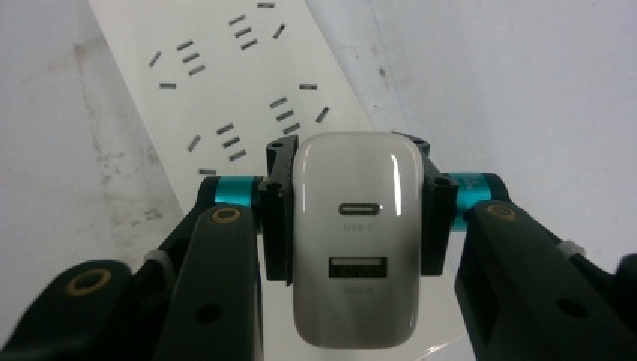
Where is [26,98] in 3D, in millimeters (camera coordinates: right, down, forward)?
(-155, -43, 172)

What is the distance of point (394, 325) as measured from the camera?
88mm

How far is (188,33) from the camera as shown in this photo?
142mm

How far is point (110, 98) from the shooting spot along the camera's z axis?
0.171m

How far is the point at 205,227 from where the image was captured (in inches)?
2.82

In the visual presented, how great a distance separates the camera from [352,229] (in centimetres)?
8.6

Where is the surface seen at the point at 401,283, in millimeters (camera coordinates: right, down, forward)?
(22, 28, 87)

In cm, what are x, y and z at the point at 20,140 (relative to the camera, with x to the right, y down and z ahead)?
(-15.6, -2.1, 17.0)

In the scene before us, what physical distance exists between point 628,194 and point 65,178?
0.931ft

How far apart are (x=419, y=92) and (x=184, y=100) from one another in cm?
11.4

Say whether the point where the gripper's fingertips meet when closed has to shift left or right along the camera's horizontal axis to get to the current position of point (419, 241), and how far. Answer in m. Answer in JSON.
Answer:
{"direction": "right", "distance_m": 0.019}

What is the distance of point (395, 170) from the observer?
8.7 cm

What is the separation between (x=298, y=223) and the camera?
0.287 ft

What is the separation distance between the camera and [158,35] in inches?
5.61

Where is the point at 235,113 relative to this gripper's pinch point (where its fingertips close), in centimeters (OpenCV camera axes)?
(-4.4, -3.5, 2.6)

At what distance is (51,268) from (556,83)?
0.273 meters

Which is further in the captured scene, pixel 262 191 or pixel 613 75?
pixel 613 75

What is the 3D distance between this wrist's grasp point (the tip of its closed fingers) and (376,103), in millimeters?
75

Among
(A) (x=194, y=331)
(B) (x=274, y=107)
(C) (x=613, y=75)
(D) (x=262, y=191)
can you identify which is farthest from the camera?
(C) (x=613, y=75)

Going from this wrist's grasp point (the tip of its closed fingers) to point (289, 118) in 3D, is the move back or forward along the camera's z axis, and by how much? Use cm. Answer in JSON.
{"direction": "forward", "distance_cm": 2.5}

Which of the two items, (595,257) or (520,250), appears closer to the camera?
(520,250)

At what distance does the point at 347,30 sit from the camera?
0.172 m

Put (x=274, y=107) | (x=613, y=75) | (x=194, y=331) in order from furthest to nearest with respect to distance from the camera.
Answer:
1. (x=613, y=75)
2. (x=274, y=107)
3. (x=194, y=331)

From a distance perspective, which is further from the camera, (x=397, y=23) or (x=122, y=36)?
(x=397, y=23)

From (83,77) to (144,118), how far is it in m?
0.067

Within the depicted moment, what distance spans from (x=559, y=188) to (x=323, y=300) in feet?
0.466
